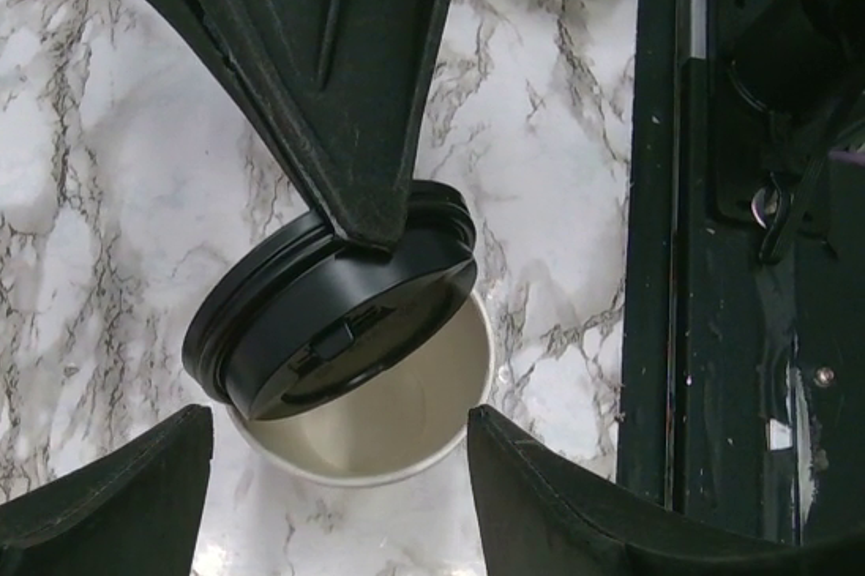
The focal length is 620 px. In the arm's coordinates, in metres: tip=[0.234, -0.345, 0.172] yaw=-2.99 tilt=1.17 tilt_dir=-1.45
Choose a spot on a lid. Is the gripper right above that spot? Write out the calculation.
Lid: pixel (316, 313)
Spot straight below the gripper: (324, 476)
Error right in the image ≈ -0.006 m
Error up in the image ≈ 0.022 m
Image right, in the arm's axes = (cos(yaw), sin(yaw)) = (cos(-2.99), sin(-2.99)) = (-0.989, -0.151)
Image up, in the arm's axes = (-sin(yaw), cos(yaw)) = (0.151, -0.989)
Move = error right × image right + error up × image up = -0.006 × (-0.989, -0.151) + 0.022 × (0.151, -0.989) = (0.009, -0.021) m
New position = tip + move = (0.234, -0.345) + (0.009, -0.021) = (0.243, -0.366) m
Length of the move = √(0.009² + (-0.021)²) = 0.023 m
Lined up (within 0.02 m)? 0.023 ≥ 0.02, so no
